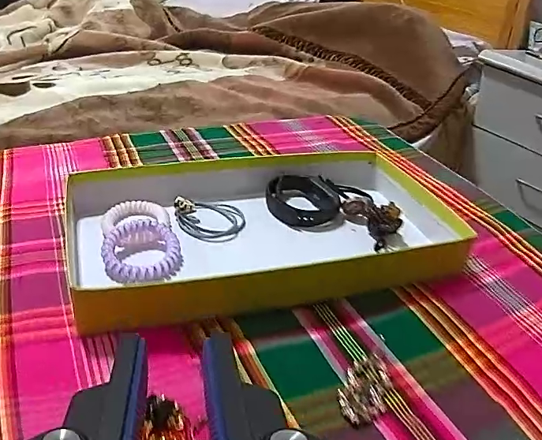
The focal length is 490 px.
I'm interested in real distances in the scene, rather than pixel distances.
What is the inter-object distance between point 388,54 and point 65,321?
932 mm

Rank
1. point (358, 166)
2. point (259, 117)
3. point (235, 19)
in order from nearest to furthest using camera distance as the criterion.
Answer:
point (358, 166), point (259, 117), point (235, 19)

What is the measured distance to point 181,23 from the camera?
1.434 m

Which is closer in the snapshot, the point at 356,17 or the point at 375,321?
the point at 375,321

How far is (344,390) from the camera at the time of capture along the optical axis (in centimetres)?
24.4

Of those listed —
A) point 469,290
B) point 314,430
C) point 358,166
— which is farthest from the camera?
point 358,166

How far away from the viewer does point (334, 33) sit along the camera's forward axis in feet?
3.523

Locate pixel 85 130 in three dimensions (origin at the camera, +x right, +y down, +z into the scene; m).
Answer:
(-0.271, -0.134, 0.672)

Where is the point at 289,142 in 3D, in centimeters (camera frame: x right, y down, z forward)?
(2.2, -8.6, 53.6)

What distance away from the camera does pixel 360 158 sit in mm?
448

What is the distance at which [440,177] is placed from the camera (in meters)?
0.500

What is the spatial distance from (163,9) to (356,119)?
3.595 feet

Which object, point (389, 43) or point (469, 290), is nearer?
point (469, 290)

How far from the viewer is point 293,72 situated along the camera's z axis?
40.52 inches

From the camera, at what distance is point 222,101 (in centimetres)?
81.2

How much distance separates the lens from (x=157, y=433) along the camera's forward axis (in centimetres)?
20.2

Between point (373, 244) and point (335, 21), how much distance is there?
85.5 cm

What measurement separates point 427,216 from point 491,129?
2.323ft

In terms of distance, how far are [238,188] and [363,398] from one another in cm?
22.3

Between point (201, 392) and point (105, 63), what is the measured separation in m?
0.929

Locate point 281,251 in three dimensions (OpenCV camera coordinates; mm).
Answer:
(7, 22, 347)

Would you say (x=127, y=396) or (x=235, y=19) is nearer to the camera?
(x=127, y=396)

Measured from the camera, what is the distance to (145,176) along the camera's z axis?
377mm
